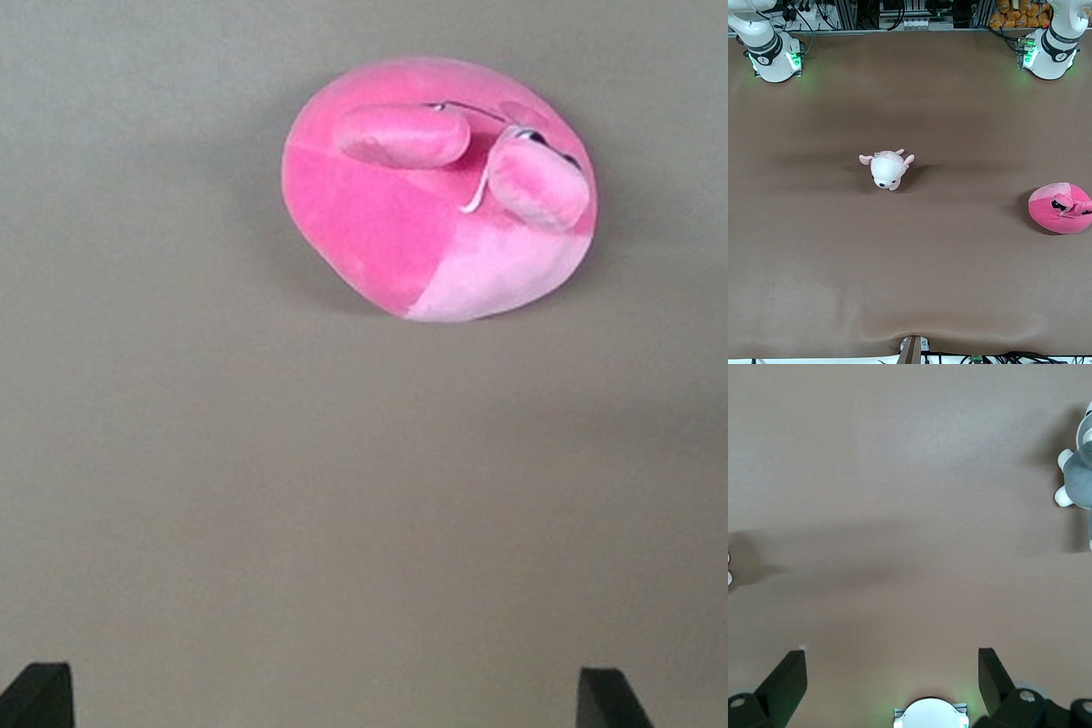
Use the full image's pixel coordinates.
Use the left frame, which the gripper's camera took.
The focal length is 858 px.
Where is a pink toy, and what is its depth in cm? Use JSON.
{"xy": [440, 192], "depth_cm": 43.1}
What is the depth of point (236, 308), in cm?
60.8
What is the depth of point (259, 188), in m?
0.586
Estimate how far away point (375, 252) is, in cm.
46.7
